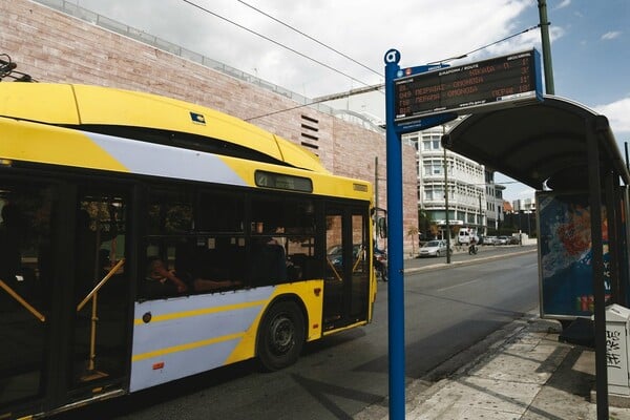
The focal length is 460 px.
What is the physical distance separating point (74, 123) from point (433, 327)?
765 centimetres

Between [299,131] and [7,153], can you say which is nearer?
[7,153]

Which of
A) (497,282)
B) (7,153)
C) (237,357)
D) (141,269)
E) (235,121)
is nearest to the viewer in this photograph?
(7,153)

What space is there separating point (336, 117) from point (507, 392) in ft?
109

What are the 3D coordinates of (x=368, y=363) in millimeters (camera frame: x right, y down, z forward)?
(793, 2299, 6949)

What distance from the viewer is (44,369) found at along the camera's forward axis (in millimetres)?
4020

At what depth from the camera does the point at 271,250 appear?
21.0 ft

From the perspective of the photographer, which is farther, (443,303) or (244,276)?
(443,303)

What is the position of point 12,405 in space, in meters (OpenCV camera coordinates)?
(-2.48, 1.60, 3.80)

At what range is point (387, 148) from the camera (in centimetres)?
379

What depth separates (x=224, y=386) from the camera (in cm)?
592

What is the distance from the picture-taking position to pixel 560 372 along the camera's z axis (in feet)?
19.3

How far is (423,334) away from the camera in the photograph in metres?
8.94

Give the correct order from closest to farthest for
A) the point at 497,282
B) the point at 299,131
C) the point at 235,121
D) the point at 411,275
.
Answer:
1. the point at 235,121
2. the point at 497,282
3. the point at 411,275
4. the point at 299,131

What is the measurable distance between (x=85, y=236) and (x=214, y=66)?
23.2m

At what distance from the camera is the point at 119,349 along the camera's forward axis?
4602mm

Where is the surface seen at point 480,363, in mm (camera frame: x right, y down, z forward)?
(2308, 2147, 6488)

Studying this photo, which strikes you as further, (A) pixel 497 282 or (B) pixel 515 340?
(A) pixel 497 282

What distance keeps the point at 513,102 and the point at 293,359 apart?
15.8 feet

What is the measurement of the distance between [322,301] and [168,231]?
304 cm

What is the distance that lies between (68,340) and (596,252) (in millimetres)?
4566

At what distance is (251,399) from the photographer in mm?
5449

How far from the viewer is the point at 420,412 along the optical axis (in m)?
4.68
